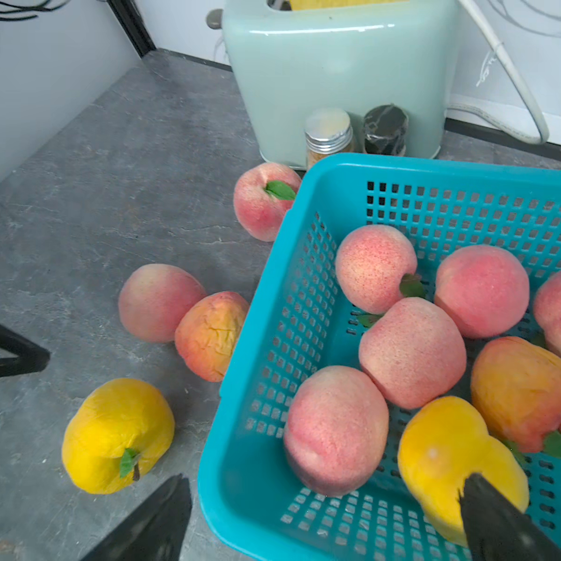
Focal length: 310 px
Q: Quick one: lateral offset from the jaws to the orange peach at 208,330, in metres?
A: Roughly 0.099 m to the left.
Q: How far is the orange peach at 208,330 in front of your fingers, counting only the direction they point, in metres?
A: 0.152 m forward.
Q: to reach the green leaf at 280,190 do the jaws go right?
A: No
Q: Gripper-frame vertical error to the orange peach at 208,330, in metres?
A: Go 0.064 m down.
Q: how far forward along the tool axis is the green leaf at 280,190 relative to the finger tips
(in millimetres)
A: About 256 mm.
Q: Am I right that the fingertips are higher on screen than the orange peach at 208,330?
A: No.
